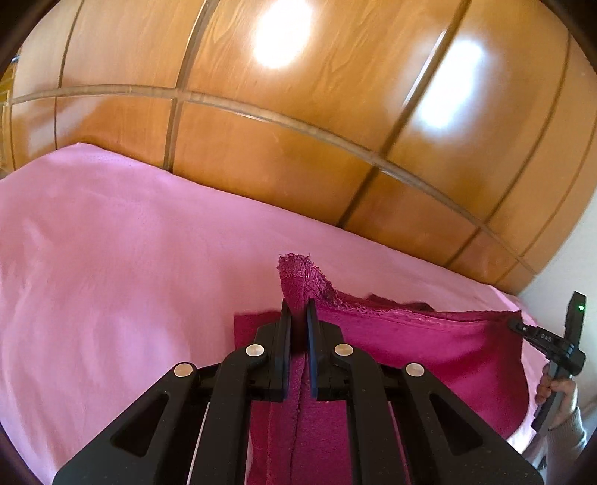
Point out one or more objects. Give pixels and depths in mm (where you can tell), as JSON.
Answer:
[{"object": "wooden wardrobe", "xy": [299, 149], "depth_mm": 382}, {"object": "pink bedsheet", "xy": [112, 261], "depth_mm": 227}, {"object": "dark red garment", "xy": [429, 347]}]

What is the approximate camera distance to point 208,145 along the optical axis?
1.209 feet

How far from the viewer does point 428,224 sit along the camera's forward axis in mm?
484

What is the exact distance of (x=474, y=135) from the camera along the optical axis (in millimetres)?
328

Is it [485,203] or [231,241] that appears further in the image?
[485,203]

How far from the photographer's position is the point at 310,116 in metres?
0.338

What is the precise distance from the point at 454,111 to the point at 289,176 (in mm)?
354

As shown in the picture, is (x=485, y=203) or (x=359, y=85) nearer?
(x=359, y=85)

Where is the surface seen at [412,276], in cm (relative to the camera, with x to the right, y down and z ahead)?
(26.3, 6.9, 48.6)

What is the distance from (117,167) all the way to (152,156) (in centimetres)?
8.9

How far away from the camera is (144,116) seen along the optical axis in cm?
30.8

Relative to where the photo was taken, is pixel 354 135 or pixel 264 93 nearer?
pixel 264 93

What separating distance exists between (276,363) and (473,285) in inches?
31.98

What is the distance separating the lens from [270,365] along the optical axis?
71 mm

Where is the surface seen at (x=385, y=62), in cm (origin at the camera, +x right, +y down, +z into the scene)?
(14.0, -30.0, 26.2)

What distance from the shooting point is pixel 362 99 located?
1.029ft

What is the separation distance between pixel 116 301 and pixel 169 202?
0.701 feet

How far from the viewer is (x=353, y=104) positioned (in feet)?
1.053
